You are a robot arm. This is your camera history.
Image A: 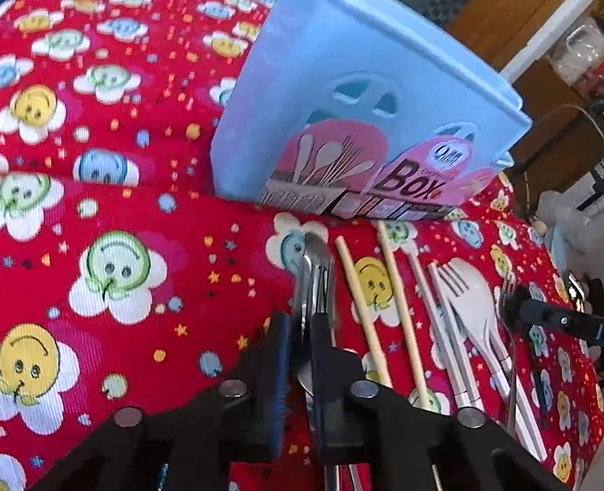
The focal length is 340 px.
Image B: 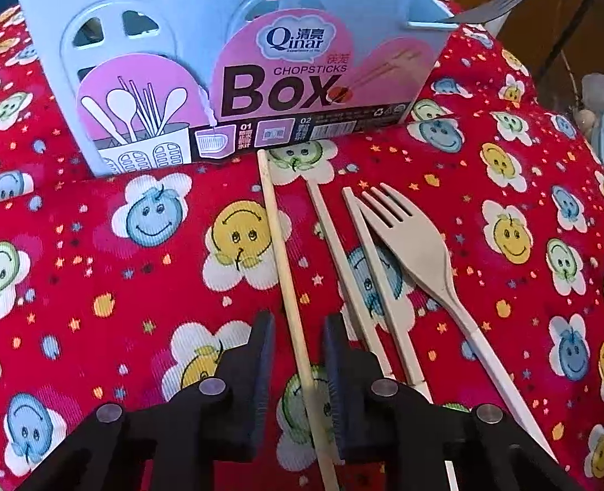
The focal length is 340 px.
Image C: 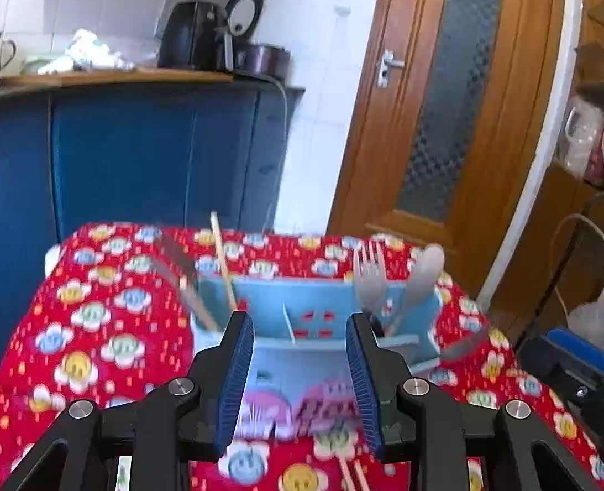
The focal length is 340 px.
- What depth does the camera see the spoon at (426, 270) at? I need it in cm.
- 26.2 centimetres.
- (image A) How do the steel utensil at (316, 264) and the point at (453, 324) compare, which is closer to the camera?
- The steel utensil at (316, 264).
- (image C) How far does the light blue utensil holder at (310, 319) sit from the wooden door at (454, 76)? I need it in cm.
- 143.5 centimetres.
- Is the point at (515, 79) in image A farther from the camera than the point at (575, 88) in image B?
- Yes.
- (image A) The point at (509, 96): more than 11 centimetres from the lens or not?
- Yes.
